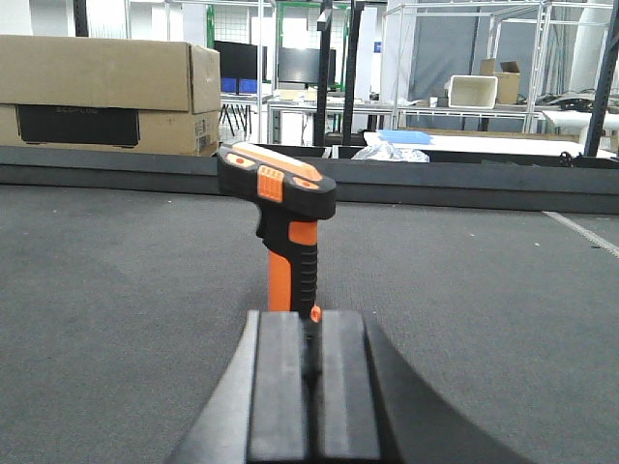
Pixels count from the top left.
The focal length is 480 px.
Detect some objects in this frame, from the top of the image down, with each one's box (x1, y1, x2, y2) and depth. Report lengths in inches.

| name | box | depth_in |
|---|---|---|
| brown cardboard box | [0, 36, 221, 156] | 38.2 |
| orange black handheld scanner | [218, 142, 336, 322] | 15.2 |

